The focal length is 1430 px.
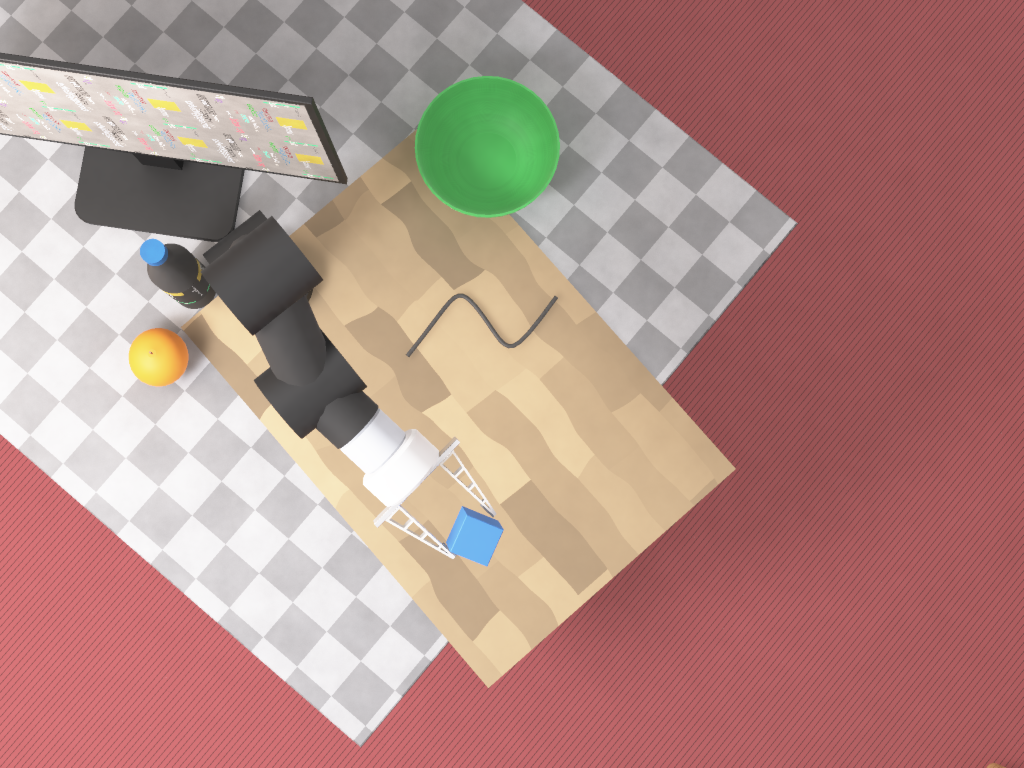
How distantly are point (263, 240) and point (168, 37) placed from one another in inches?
28.40

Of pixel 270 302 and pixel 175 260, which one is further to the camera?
pixel 175 260

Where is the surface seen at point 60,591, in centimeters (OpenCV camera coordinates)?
(-78.5, 36.1, 248.3)

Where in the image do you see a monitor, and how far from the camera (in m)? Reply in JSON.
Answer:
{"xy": [162, 141], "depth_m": 1.767}

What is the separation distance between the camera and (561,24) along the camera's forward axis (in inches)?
102.67

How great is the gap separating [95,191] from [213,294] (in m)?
0.217

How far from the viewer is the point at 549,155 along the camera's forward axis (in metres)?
1.916

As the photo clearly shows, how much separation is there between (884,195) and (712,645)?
33.89 inches

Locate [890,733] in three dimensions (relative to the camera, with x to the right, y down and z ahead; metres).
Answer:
(0.651, 0.601, 2.456)

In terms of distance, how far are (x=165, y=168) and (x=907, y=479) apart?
1375mm

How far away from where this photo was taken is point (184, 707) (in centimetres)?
246.0

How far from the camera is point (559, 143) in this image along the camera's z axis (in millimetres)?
1885

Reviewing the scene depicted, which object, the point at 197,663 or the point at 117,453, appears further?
the point at 197,663

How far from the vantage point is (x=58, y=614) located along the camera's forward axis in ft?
8.132

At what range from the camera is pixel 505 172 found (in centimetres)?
195.1

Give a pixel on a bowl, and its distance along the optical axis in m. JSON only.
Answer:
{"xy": [487, 146], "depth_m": 1.955}

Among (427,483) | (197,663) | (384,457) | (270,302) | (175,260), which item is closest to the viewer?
(270,302)

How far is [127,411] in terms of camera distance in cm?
191.6

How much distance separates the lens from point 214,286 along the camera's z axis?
137.9 centimetres
